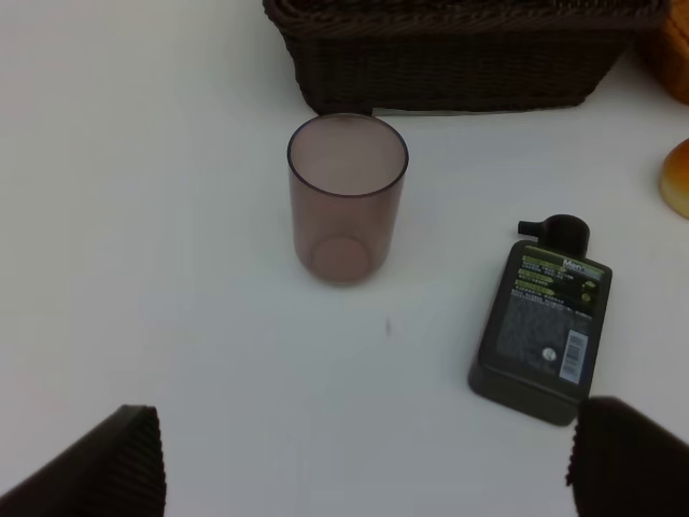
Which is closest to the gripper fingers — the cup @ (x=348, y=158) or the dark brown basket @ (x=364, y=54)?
That would be the cup.

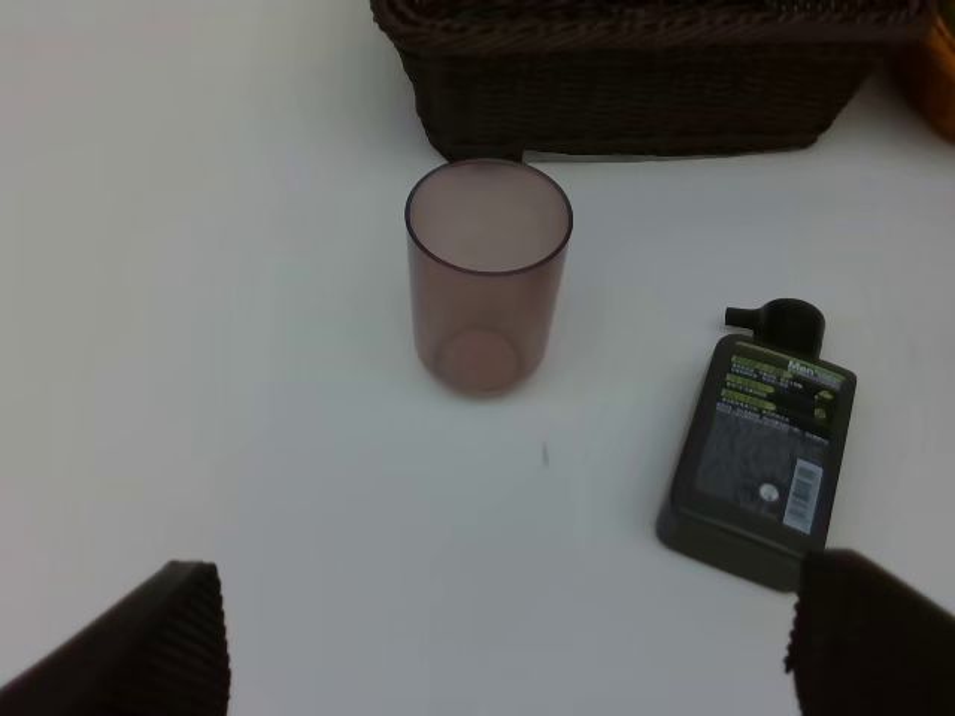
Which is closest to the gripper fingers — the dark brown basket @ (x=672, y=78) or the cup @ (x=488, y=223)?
That would be the cup.

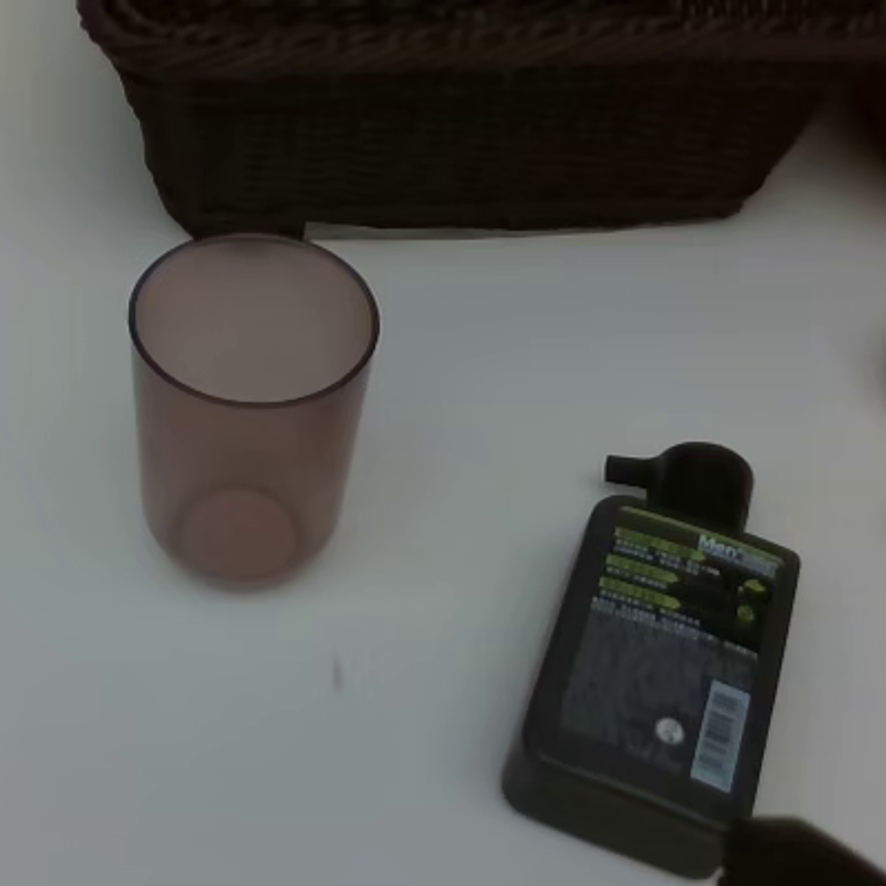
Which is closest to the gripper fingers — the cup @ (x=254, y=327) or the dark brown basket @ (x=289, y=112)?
That would be the cup.

